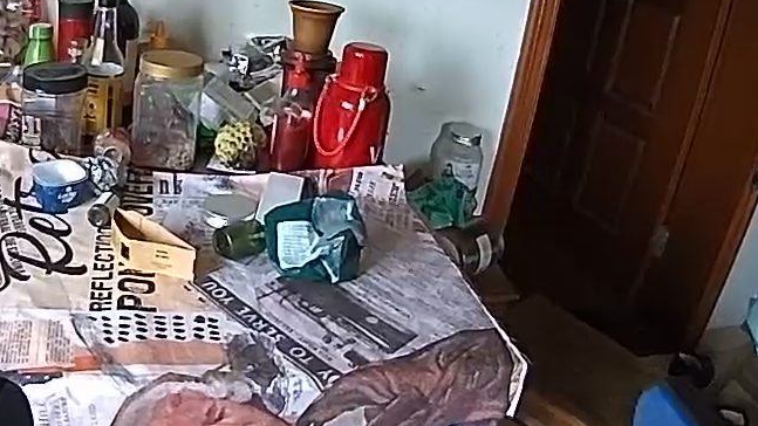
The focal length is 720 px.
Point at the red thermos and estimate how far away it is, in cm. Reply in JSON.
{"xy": [353, 123], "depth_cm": 100.2}
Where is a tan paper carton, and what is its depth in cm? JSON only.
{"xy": [155, 251], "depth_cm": 78.2}
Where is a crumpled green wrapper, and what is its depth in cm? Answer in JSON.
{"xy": [321, 234], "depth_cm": 80.1}
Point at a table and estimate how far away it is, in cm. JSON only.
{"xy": [50, 351], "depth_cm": 62.1}
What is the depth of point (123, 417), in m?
0.612
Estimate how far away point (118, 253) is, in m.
0.793
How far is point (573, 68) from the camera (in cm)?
233.5
